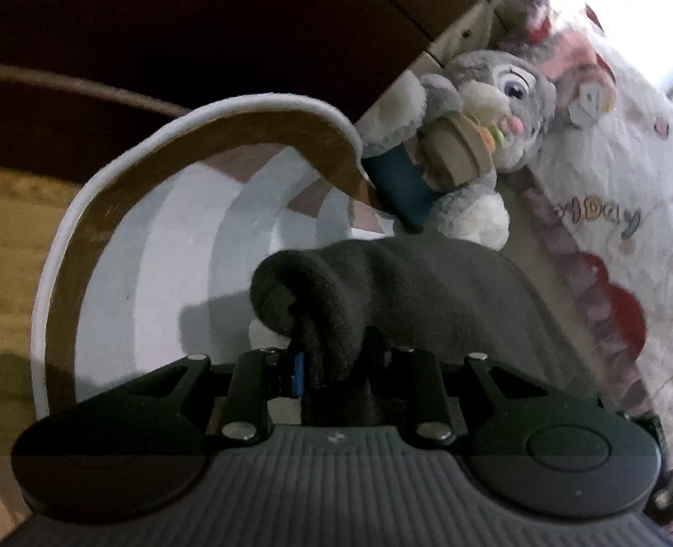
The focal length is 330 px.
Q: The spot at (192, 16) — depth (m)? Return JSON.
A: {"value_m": 0.134}
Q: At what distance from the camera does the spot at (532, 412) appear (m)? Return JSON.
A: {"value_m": 0.062}
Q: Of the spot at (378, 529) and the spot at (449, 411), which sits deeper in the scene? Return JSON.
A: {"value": "spot at (449, 411)"}
